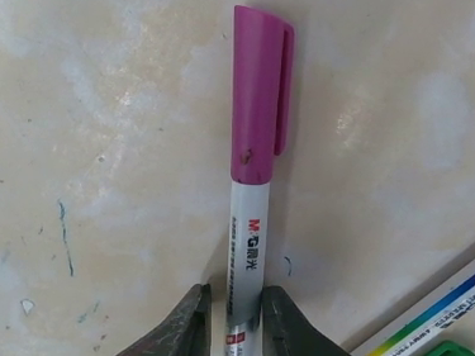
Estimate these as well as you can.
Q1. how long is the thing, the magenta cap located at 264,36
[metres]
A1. ~0.041 m

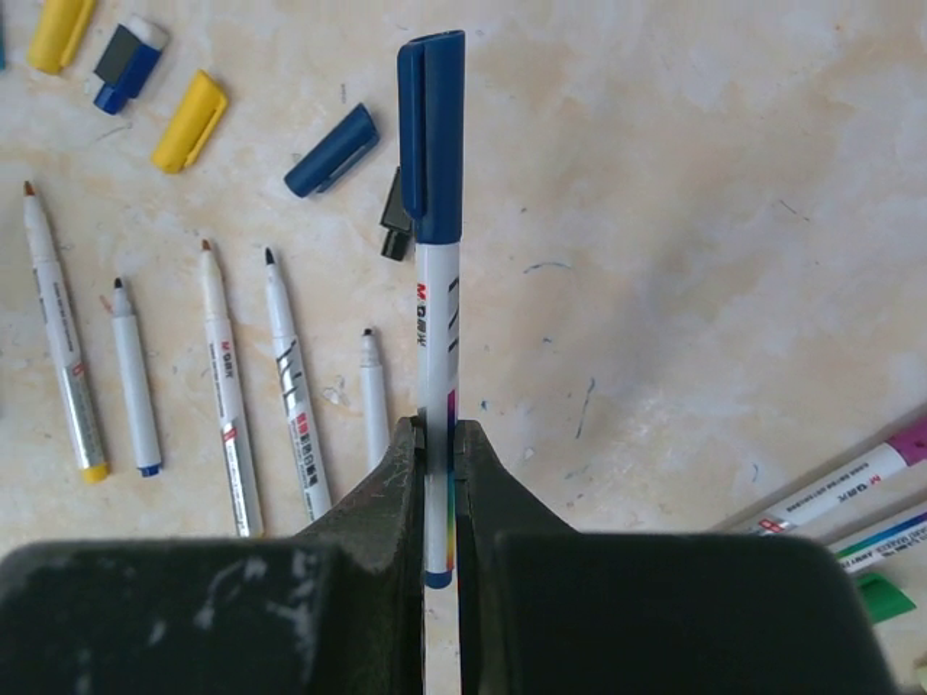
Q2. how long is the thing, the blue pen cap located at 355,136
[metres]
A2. ~0.040 m

